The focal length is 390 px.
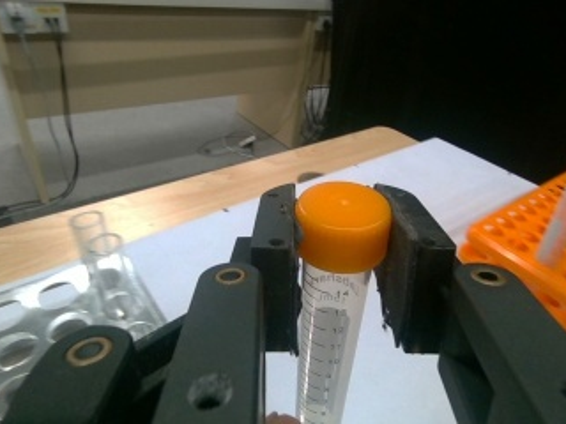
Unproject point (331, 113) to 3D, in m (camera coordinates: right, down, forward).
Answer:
(0.194, -0.390, 1.520)

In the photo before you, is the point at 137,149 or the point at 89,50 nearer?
the point at 89,50

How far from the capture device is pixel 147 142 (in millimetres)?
1976

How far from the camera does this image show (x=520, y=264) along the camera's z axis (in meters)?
0.297

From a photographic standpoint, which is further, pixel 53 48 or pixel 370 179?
pixel 53 48

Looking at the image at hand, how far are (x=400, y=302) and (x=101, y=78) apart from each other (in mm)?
1524

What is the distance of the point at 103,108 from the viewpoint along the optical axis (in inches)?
55.88

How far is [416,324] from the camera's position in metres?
0.080

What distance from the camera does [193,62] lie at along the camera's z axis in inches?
60.34

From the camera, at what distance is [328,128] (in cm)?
155.7

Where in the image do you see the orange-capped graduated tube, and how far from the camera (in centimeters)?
(336,292), 9.6 centimeters

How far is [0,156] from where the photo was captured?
5.684 ft

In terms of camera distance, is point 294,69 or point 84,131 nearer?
point 294,69

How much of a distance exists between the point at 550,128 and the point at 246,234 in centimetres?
101.4

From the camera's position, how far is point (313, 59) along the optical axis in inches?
70.54

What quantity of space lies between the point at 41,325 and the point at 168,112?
7.523 feet

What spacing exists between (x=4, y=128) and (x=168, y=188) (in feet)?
6.596

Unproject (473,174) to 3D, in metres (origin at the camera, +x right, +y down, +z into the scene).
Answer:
(0.262, -0.053, 0.519)

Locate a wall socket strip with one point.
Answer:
(29,16)
